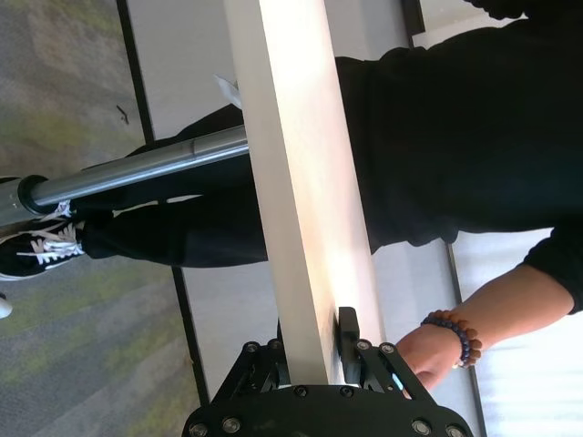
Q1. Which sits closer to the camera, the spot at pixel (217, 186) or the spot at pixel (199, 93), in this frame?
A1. the spot at pixel (217, 186)

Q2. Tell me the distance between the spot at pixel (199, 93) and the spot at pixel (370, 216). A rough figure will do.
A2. 95 cm

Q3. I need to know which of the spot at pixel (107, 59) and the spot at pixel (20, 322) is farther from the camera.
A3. the spot at pixel (107, 59)

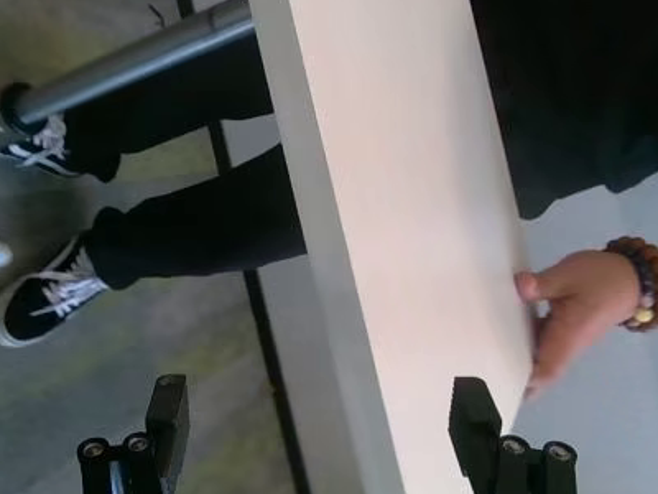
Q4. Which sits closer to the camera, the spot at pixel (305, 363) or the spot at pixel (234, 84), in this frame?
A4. the spot at pixel (234, 84)

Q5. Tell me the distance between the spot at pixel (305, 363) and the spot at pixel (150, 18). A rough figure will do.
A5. 91 cm

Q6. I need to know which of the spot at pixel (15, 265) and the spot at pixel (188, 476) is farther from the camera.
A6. the spot at pixel (188, 476)

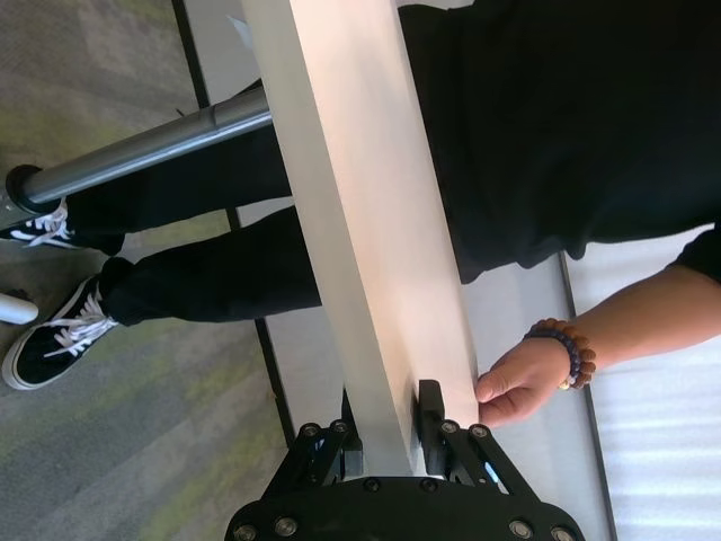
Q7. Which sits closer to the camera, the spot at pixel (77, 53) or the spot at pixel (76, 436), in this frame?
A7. the spot at pixel (76, 436)

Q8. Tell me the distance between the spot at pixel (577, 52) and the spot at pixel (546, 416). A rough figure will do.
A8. 114 cm

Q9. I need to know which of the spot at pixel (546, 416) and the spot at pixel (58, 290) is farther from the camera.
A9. the spot at pixel (546, 416)

